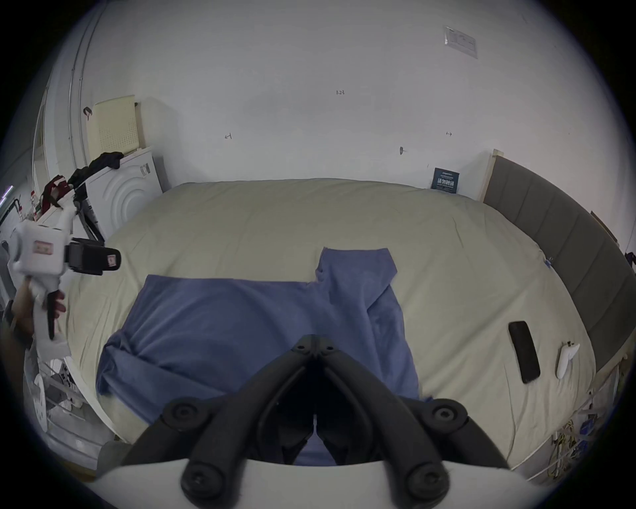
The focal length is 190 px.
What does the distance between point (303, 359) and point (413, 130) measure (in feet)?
3.595

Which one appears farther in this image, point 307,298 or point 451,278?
point 451,278

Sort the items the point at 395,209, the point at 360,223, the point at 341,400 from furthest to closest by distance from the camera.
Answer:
the point at 395,209
the point at 360,223
the point at 341,400

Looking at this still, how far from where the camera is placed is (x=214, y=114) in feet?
2.578

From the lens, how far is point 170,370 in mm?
202

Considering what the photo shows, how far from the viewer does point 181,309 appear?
298 mm

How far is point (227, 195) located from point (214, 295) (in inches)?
23.46

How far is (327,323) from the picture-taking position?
11.35 inches

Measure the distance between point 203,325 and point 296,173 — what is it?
0.924 metres

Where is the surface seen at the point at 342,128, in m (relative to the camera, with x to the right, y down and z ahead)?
(0.124, -0.641, 0.814)

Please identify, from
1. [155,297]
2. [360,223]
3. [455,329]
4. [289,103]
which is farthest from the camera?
[289,103]

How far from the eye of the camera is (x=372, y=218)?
56.8 cm

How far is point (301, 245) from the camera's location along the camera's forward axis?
463 mm

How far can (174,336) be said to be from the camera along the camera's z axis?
25.2 centimetres

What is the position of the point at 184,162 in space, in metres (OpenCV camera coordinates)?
(-0.924, -0.637, 0.981)

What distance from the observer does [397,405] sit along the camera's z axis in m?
0.045

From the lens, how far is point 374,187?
81.8 centimetres

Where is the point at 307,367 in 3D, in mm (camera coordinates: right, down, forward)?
(-5, 53, 78)

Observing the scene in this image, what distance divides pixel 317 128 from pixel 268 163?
0.339 m

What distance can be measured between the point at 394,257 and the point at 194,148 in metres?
1.304

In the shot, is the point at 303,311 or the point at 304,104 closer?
the point at 303,311

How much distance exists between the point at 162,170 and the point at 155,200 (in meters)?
0.435

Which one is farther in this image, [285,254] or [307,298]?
[285,254]
